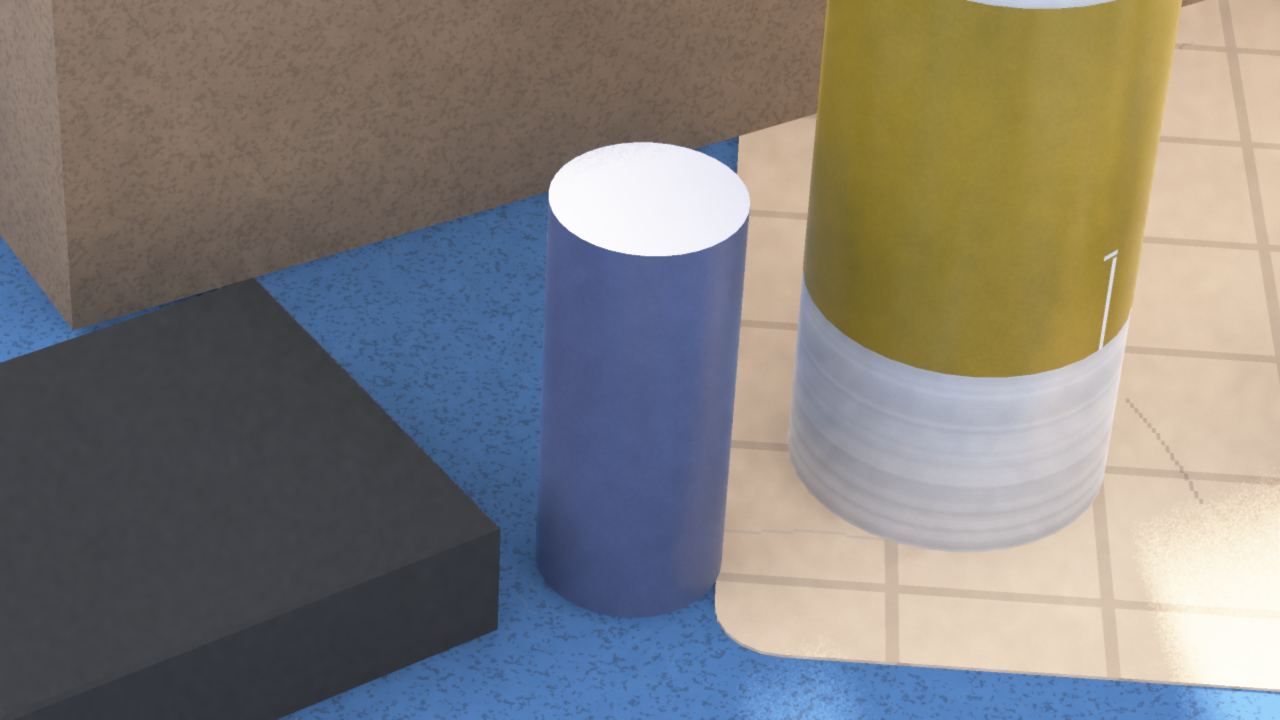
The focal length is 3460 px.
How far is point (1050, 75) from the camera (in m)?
0.568
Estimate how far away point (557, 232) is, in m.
0.573
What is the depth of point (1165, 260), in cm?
70.7
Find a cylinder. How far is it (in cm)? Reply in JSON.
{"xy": [639, 376], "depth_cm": 57.9}
